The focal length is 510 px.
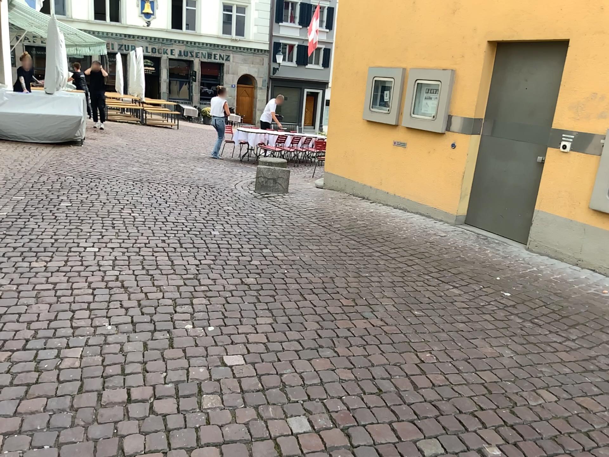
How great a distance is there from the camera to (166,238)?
4.54 meters

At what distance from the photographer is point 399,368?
2656 millimetres

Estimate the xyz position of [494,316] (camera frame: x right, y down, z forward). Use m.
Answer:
(1.35, 0.60, 3.49)

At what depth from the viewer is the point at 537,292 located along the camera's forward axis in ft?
13.3

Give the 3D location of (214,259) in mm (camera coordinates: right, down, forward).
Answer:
(-694, 249, 4117)

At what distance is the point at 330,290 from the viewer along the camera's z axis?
3711 millimetres

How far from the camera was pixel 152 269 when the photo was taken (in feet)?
12.3

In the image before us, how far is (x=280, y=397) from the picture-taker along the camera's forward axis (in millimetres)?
2293

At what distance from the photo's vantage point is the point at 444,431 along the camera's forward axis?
2176mm

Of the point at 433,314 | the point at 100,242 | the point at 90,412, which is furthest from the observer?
the point at 100,242

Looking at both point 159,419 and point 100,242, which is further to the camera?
point 100,242

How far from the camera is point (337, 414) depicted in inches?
87.2

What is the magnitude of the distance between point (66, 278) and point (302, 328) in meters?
1.67

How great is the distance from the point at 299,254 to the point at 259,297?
114cm

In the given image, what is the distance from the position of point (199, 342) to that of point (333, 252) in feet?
7.20

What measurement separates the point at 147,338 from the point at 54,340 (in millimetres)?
457

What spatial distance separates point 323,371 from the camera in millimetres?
2553

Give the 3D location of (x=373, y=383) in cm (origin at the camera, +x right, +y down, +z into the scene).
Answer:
(36, 76, 249)

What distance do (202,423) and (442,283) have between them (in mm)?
2571

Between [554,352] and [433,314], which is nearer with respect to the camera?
[554,352]

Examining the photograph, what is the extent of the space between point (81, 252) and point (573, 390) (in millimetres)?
3472

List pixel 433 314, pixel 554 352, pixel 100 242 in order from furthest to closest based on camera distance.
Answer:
pixel 100 242
pixel 433 314
pixel 554 352

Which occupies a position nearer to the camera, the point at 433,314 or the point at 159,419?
the point at 159,419
